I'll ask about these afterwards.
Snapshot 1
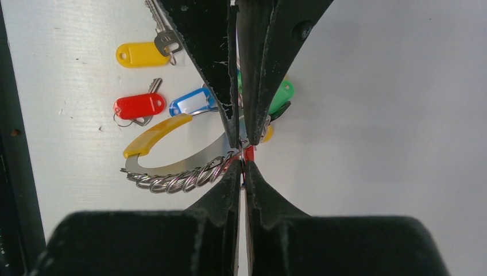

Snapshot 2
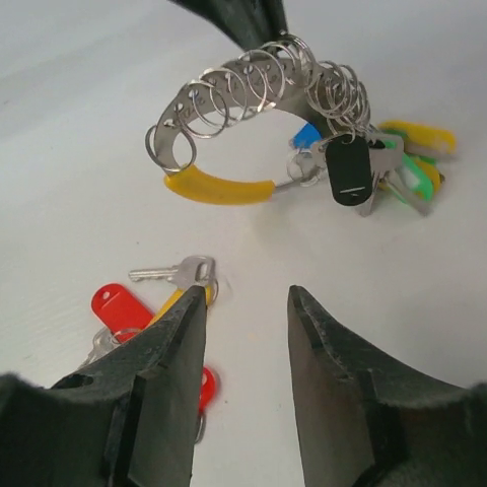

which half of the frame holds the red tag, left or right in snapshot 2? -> left
